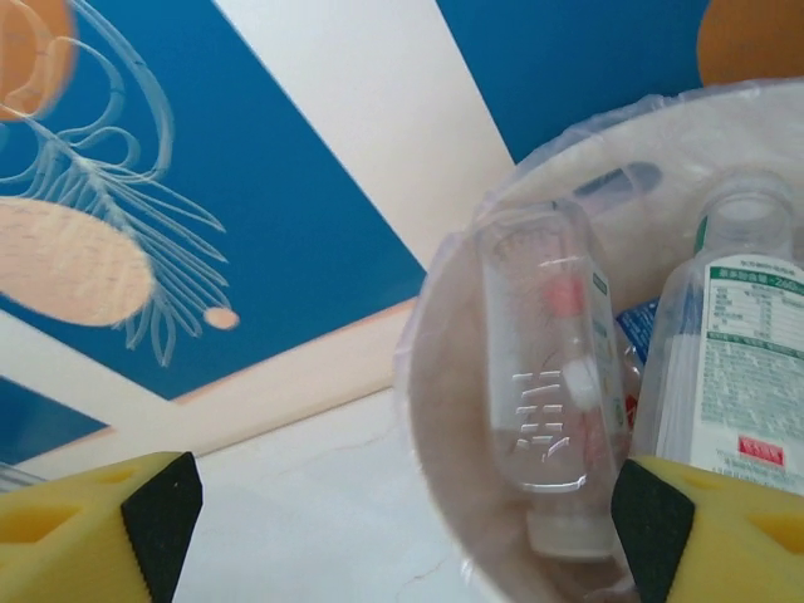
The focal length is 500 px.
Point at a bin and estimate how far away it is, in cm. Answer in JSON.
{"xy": [635, 163], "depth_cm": 28.1}
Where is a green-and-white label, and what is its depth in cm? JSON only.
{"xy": [749, 395], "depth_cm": 16.8}
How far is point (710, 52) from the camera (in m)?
0.352
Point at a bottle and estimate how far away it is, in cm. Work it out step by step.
Location: (557, 408)
Edge pixels: (529, 206), (575, 561)
Size in the image = √((575 − 529)² + (561 − 206)²) = 358 px
Real size ≈ 17.0 cm
Depth = focal length × real size / size in the image = 500 × 17.0 / 358 = 23.7 cm
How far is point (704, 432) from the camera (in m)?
0.165
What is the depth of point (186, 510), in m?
0.090
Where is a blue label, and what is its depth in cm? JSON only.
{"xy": [635, 320], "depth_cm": 27.4}
